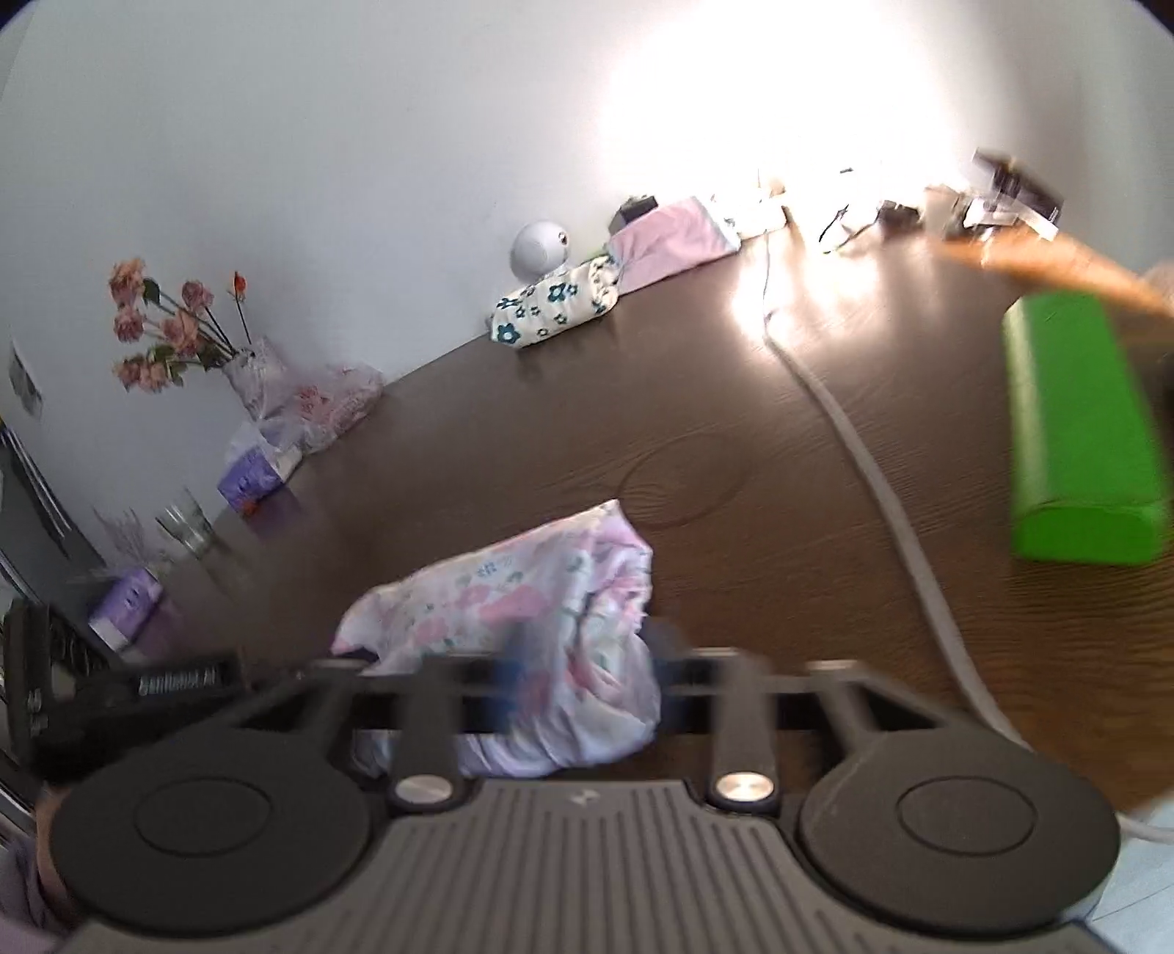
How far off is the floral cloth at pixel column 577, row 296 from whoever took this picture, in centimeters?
Approximately 61.6 cm.
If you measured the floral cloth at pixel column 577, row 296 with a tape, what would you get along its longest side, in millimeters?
Roughly 179 mm at its longest.
